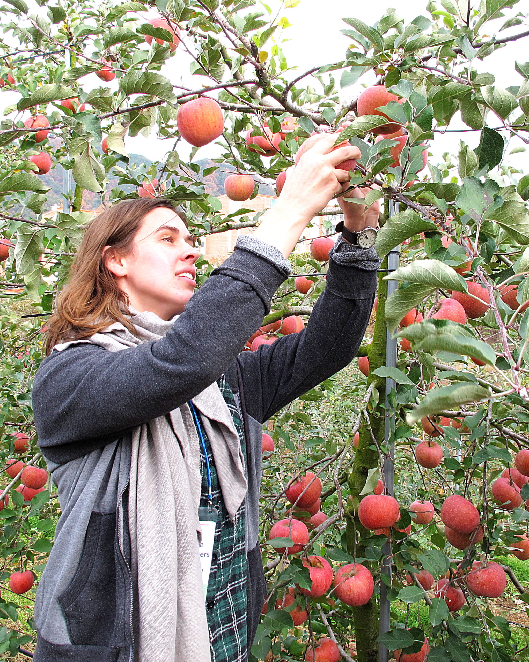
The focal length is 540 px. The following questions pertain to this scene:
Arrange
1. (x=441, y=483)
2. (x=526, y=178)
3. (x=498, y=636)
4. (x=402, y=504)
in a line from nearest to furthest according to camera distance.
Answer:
(x=526, y=178) → (x=441, y=483) → (x=498, y=636) → (x=402, y=504)

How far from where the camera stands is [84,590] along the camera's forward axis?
86 cm

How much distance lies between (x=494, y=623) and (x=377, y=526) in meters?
0.39

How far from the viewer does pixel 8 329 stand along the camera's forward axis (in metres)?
2.74

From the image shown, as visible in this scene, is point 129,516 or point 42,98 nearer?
point 129,516

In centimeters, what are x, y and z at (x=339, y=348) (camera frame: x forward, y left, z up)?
(122, -17, -4)

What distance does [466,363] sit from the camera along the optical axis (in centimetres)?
145

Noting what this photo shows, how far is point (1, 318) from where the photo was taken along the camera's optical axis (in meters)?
2.90

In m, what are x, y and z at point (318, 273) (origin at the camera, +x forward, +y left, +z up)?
(1.94, -0.19, 0.21)

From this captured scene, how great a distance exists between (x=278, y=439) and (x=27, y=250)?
1.40m

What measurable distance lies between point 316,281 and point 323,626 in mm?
1244

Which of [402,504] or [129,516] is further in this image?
[402,504]

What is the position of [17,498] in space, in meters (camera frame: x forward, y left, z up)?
(1.86, 0.85, -0.57)

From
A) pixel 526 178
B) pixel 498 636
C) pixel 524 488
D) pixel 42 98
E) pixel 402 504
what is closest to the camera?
pixel 526 178

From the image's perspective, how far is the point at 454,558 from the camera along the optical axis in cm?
194

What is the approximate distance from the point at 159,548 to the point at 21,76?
2.47 m

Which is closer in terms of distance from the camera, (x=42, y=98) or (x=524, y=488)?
(x=42, y=98)

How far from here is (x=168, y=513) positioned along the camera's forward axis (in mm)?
920

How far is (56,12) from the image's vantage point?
1.59 metres

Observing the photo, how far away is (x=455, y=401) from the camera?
1.70 feet

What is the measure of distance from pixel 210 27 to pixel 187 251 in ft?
1.63

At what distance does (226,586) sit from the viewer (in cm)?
108

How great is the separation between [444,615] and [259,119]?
1343 mm
